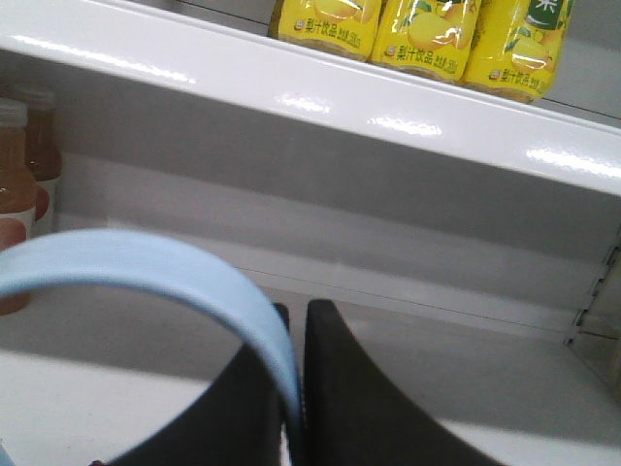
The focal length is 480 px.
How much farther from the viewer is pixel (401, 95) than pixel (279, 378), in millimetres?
about 161 mm
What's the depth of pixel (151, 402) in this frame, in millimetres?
about 384 mm
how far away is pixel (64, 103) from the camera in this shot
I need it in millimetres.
about 531 mm
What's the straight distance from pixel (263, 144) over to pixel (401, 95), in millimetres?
about 334 mm
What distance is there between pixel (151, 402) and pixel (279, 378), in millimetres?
about 348 mm
